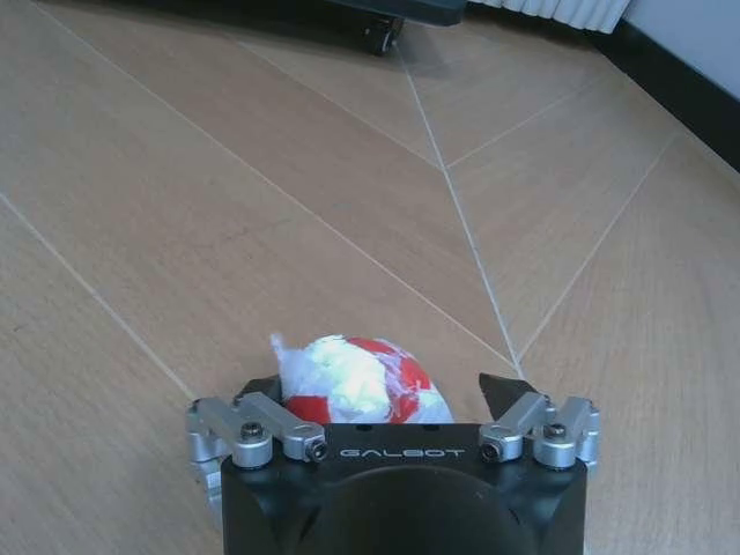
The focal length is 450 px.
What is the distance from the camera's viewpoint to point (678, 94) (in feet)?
2.187

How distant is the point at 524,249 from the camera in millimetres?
350

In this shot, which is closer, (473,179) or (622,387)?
(622,387)

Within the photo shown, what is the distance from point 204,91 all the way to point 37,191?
0.573ft

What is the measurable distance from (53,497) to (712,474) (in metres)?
0.323

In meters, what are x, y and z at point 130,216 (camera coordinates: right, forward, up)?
(-0.143, 0.276, 0.039)

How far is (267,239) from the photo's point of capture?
290mm

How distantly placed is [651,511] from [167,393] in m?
0.245

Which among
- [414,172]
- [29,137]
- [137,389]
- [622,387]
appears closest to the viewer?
[137,389]

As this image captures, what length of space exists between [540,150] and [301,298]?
34.1 cm

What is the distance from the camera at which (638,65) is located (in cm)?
73.7

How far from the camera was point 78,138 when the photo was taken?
0.313 m

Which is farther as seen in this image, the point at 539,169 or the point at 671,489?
the point at 539,169

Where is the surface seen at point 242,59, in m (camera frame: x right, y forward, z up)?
(-0.121, 0.451, 0.222)

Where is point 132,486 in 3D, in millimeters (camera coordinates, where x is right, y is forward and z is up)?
(-93, 182, -84)

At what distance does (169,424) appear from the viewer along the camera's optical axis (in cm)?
20.1

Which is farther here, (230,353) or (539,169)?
(539,169)

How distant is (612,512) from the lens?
220 mm

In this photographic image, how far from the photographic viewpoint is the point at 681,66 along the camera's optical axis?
66.6 cm

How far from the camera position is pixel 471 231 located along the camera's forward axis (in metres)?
0.348

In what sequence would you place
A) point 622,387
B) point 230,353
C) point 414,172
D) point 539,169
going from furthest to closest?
point 539,169
point 414,172
point 622,387
point 230,353

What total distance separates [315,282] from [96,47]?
318 mm

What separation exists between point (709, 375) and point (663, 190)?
258 millimetres
